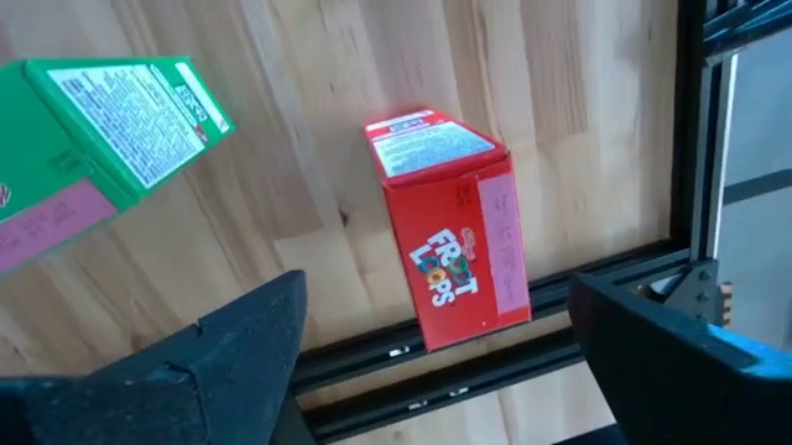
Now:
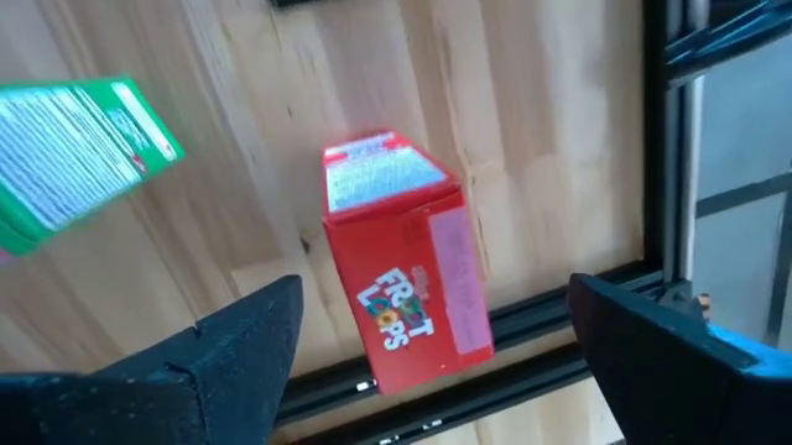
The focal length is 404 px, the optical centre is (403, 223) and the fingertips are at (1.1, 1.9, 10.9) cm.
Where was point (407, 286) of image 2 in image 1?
[456, 246]
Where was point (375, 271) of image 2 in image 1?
[428, 231]
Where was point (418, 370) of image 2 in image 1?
[461, 326]
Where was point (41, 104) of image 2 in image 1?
[128, 78]
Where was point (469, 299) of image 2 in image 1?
[512, 261]
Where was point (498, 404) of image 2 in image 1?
[522, 374]
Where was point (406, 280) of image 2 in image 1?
[455, 241]
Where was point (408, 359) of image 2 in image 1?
[453, 315]
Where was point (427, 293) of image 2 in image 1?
[474, 254]
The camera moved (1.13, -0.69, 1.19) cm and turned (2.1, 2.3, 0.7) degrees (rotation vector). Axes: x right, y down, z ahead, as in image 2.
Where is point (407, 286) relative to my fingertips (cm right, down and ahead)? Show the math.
In image 1: (456, 246)
Lens distortion: small
Without the rotation = (456, 246) rotated by (-2.1, -2.3, -0.7) degrees = (440, 260)
Disparity in x = 440 - 407 = 33 px
Pixels from centre = 440 - 403 = 37 px
Depth = (focal length * move right - pixels from centre * move ahead) / disparity = (404 * 1.13 - 37 * 1.19) / 33 = (456.52 - 44.03) / 33 = 412.49 / 33 = 12.5 cm
Right of the camera = (x - centre x) * depth / focal length = (407 - 403) * 12.5 / 404 = 0.1 cm
Down from the camera = (y - centre y) * depth / focal length = (286 - 223) * 12.5 / 404 = 1.9 cm
From the fingertips = (right, down, depth) - fingertips = (0.1, 1.9, 12.5) - (1.1, 1.9, 10.9) = (-1.0, 0.0, 1.6) cm
Between the fingers? maybe
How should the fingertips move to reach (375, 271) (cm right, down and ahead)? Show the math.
In image 1: (428, 231)
Lens distortion: small
Without the rotation = (428, 231) rotated by (-2.1, -2.3, -0.7) degrees = (412, 246)
Disparity in x = 412 - 375 = 37 px
Pixels from centre = 412 - 403 = 9 px
Depth = (focal length * move right - pixels from centre * move ahead) / disparity = (404 * 1.13 - 9 * 1.19) / 37 = (456.52 - 10.71) / 37 = 445.81 / 37 = 12.0 cm
Right of the camera = (x - centre x) * depth / focal length = (375 - 403) * 12.0 / 404 = -0.8 cm
Down from the camera = (y - centre y) * depth / focal length = (271 - 223) * 12.0 / 404 = 1.4 cm
From the fingertips = (right, down, depth) - fingertips = (-0.8, 1.4, 12.0) - (1.1, 1.9, 10.9) = (-1.9, -0.5, 1.1) cm
Between the fingers? maybe
